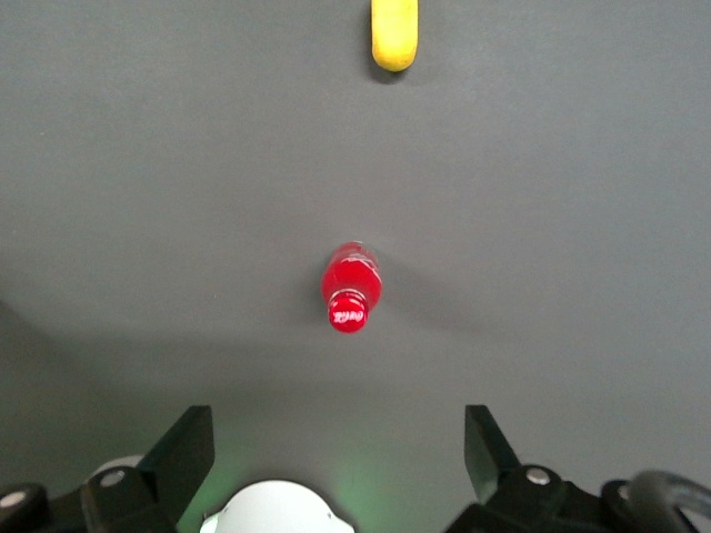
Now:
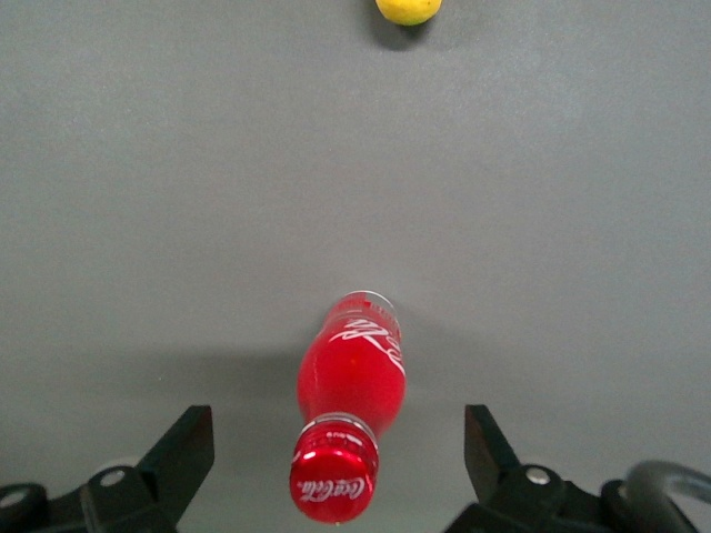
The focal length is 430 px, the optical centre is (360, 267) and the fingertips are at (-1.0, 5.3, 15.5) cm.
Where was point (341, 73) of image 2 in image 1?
[347, 97]
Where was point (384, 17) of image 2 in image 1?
[377, 64]
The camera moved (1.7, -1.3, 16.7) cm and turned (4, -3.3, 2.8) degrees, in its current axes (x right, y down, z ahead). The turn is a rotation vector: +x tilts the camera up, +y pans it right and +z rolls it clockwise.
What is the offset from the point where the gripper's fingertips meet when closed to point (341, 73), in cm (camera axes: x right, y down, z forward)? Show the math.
Match in image 1: (347, 97)
Lens distortion: small
Without the rotation = (347, 97) rotated by (-4, 3.3, -2.8) degrees = (364, 131)
Parallax in y = 131 − 73 = 58 px
Pixels from centre = 131 − 267 = -136 px
Depth = (focal length × move down − pixels from centre × move ahead) ÷ parallax = (430 × (-1.3) − (-136) × 16.7) ÷ 58 = (-559 − (-2271.2)) ÷ 58 = 1712.2 ÷ 58 = 29.5 cm
Right of the camera = (x − centre x) × depth ÷ focal length = (341 − 360) × 29.5 ÷ 430 = -1.3 cm
Down from the camera = (y − centre y) × depth ÷ focal length = (73 − 267) × 29.5 ÷ 430 = -13.3 cm
From the fingertips = (right, down, depth) − fingertips = (-1.3, -13.3, 29.5) − (-1.0, 5.3, 15.5) = (-0.3, -18.6, 14.0) cm
If I closed now, would that point be between the fingertips? no
